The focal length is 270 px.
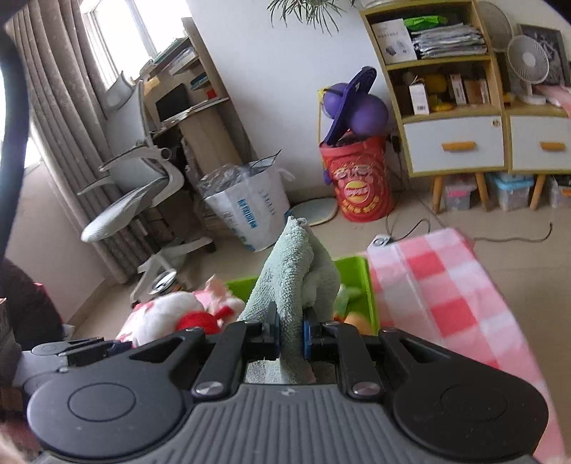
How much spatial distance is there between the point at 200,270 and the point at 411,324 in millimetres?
1178

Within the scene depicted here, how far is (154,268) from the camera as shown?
130.9cm

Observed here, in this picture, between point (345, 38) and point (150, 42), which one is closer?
point (345, 38)

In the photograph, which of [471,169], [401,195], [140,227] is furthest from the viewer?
[140,227]

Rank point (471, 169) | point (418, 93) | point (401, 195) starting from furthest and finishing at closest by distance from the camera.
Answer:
point (401, 195) > point (471, 169) > point (418, 93)

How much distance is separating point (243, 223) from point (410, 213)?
73.1 centimetres

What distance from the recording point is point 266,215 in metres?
1.188

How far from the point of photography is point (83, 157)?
1.217m

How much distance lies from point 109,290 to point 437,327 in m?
1.935

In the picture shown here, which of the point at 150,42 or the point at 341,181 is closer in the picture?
the point at 341,181

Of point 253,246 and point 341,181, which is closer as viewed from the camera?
point 341,181

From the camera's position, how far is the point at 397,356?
70mm

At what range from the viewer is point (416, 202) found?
1.048 m

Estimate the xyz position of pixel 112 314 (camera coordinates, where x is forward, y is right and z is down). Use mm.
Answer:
(1304, -1049, 399)

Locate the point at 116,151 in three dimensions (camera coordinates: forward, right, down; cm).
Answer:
(124.1, -99.3, -55.5)

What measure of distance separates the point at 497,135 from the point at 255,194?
0.997 meters

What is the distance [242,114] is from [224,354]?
4.676 feet

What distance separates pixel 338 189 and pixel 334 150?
18.9 cm

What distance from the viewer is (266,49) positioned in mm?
971

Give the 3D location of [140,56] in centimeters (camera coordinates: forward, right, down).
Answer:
(128.6, -103.5, -134.2)

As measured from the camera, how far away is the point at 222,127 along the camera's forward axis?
1355 millimetres

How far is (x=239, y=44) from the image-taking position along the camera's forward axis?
993 millimetres

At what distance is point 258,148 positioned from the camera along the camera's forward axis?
1379mm
